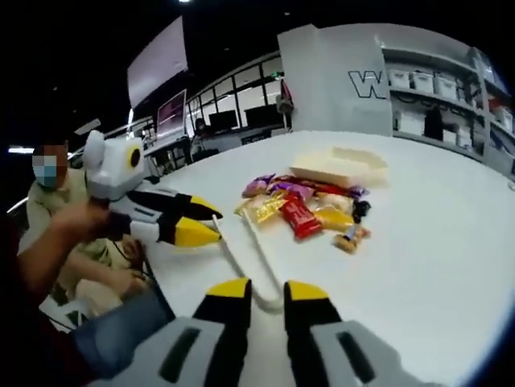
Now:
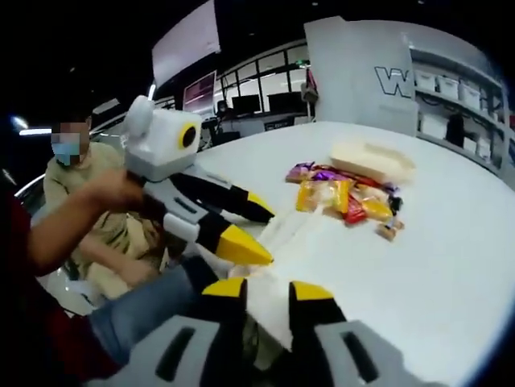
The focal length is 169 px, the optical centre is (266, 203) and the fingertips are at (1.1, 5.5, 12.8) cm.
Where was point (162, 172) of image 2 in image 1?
[119, 192]
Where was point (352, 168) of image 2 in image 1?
[312, 175]
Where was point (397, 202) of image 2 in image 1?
[363, 207]
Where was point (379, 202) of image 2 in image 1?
[338, 211]
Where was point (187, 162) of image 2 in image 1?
[138, 180]
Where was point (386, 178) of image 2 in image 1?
[351, 182]
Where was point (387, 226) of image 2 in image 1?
[346, 236]
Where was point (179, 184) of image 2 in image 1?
[135, 198]
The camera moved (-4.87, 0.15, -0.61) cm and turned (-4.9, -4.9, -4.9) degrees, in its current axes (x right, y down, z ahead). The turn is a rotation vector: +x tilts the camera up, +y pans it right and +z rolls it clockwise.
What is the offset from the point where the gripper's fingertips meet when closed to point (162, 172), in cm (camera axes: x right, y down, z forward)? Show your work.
Match in image 1: (119, 192)
Lens distortion: too large to triangulate
Depth ≈ 13.3 cm
Right of the camera ≈ -9.6 cm
Down from the camera ≈ -2.8 cm
From the fingertips = (right, down, depth) − fingertips = (-9.6, -2.8, 13.3) − (1.1, 5.5, 12.8) = (-10.7, -8.3, 0.5) cm
If I closed now, would that point be between the fingertips? no
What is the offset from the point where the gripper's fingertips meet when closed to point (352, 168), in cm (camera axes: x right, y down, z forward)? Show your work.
Match in image 1: (312, 175)
Lens distortion: too large to triangulate
Depth ≈ 27.0 cm
Right of the camera ≈ 15.3 cm
Down from the camera ≈ -6.3 cm
From the fingertips = (right, down, depth) − fingertips = (15.3, -6.3, 27.0) − (1.1, 5.5, 12.8) = (14.2, -11.8, 14.2) cm
If I closed now, would that point be between the fingertips? no
